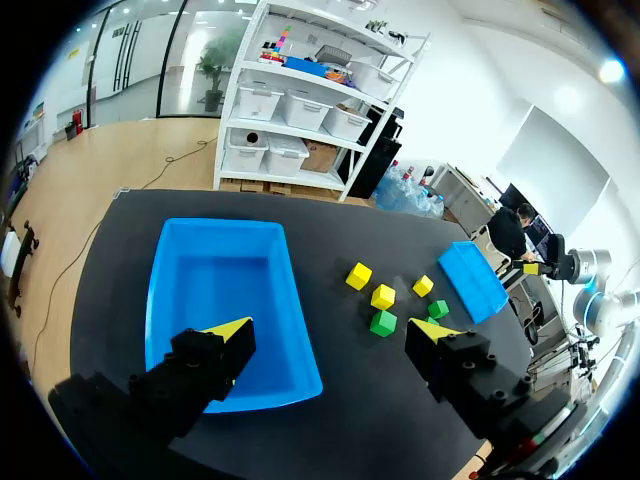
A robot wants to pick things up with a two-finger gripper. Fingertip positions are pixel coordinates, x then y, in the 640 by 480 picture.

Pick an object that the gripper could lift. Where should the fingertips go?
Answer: [[343, 271], [368, 286]]

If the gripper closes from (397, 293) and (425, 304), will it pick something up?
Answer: No

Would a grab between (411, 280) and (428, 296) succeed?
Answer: Yes

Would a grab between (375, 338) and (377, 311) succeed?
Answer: Yes

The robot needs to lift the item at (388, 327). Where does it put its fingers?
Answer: [[363, 338], [393, 313]]

